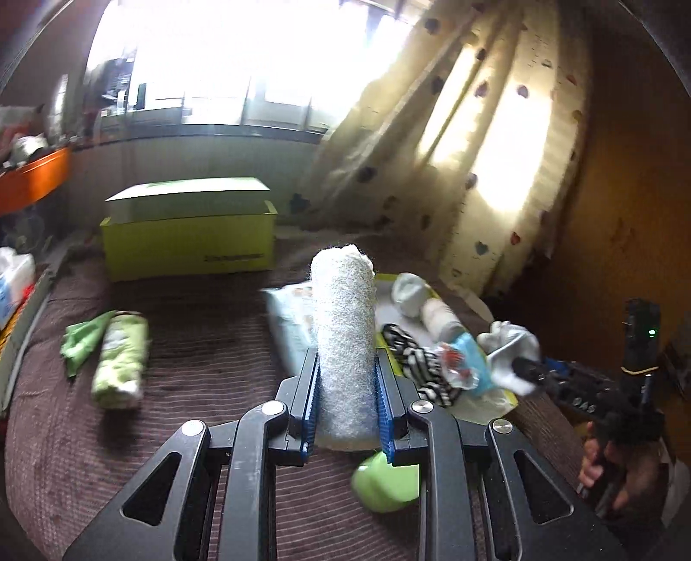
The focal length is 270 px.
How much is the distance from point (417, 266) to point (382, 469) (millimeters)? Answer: 465 millimeters
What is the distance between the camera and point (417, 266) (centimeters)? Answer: 56.8 centimeters
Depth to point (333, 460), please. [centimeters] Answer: 20.9 centimeters
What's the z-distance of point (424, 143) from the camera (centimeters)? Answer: 55.1 centimeters
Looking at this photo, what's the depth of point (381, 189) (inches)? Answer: 23.7 inches
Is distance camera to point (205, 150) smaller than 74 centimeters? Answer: Yes
